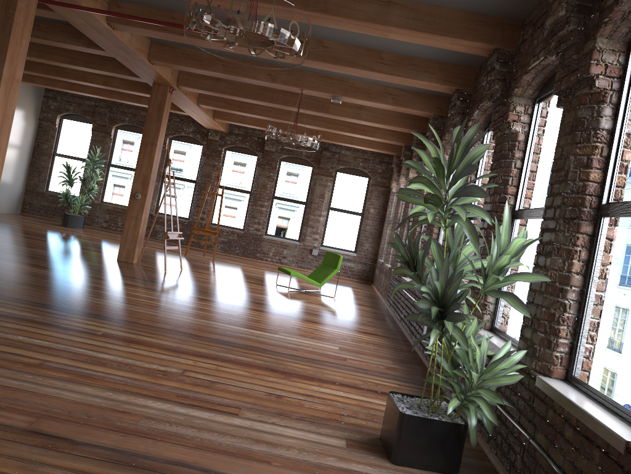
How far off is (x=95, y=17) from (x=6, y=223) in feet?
23.2

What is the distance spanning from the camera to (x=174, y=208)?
14.3 m

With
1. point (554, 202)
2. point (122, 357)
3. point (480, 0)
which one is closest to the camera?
point (554, 202)

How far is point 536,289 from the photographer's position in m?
3.44

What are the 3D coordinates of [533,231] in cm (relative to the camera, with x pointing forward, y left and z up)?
(415, -166, -15)

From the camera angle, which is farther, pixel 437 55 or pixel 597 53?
pixel 437 55

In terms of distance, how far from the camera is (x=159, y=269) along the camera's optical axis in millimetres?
9239

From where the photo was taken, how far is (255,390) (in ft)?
13.3

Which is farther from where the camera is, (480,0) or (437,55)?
(437,55)

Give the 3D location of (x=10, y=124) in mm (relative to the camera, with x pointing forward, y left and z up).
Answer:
(5159, 2880, 819)

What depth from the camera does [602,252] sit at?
305 cm

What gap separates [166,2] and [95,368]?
4128 mm

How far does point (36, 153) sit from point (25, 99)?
57.6 inches

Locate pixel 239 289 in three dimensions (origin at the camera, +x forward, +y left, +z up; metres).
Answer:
(8.73, 1.22, -1.25)

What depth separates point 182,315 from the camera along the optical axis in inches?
239

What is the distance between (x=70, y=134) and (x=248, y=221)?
5286 millimetres

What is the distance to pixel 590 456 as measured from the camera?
8.10 feet

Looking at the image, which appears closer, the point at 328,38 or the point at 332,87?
the point at 328,38

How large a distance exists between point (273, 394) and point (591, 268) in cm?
234

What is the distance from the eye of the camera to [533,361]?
3290 mm

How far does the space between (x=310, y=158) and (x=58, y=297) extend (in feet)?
29.4

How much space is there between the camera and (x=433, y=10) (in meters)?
4.82

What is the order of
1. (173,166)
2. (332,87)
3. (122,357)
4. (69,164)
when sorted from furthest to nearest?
(173,166)
(69,164)
(332,87)
(122,357)
